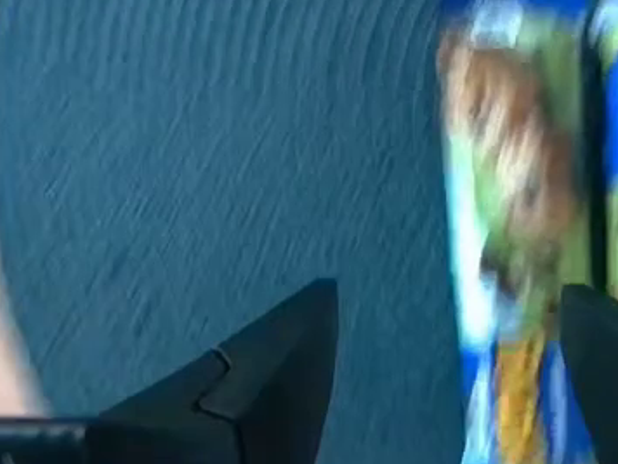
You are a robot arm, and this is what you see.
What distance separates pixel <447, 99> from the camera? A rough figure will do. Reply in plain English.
The depth is 136 millimetres.
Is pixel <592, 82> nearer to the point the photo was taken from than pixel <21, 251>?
yes
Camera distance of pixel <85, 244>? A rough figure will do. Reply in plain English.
Looks like 175 millimetres.
